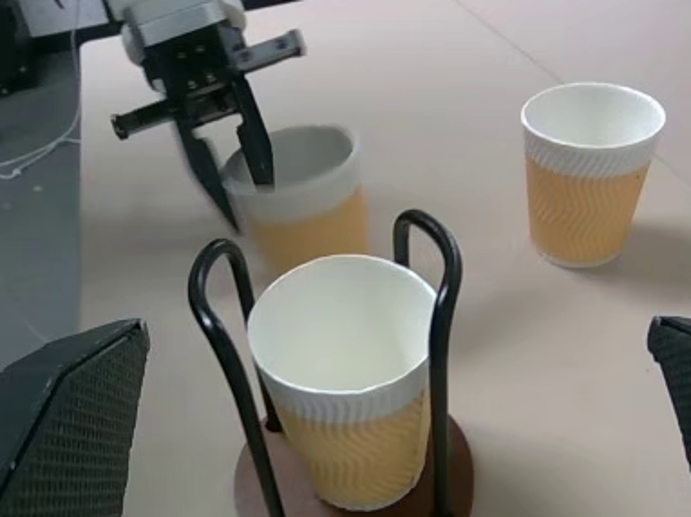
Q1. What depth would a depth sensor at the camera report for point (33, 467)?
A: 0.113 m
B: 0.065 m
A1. B

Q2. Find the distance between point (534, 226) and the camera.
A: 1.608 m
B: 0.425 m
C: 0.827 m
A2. B

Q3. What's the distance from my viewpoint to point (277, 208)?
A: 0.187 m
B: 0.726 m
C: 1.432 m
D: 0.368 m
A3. D

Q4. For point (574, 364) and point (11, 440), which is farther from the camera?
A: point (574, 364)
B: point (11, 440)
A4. A

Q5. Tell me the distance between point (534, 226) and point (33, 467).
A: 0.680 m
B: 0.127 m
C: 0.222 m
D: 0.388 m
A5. D

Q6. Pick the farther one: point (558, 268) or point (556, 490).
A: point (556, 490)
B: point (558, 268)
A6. B

